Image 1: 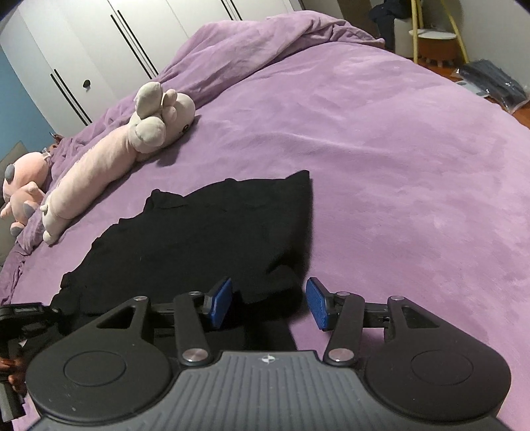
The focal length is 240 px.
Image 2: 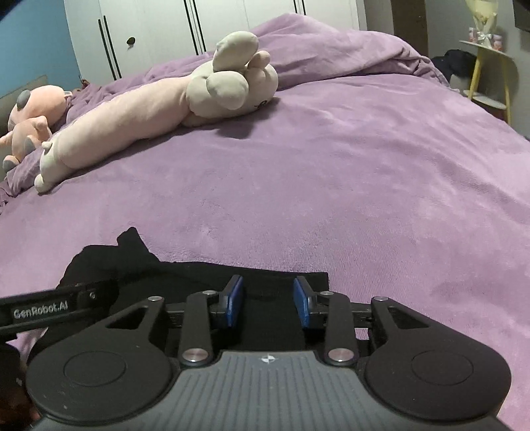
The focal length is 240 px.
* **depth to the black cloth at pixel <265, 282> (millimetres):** 135
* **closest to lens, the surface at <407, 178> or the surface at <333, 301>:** surface at <333, 301>
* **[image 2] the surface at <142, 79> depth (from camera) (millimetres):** 741
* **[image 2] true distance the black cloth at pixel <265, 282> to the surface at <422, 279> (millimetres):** 100
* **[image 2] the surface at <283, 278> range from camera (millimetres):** 136
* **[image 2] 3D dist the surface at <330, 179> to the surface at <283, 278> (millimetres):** 128
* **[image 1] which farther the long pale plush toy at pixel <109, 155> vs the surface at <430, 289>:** long pale plush toy at pixel <109, 155>
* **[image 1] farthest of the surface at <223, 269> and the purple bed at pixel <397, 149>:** purple bed at pixel <397, 149>
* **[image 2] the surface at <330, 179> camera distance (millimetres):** 228
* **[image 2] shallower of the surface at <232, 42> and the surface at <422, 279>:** surface at <422, 279>
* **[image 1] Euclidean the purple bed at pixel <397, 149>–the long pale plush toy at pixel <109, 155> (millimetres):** 599
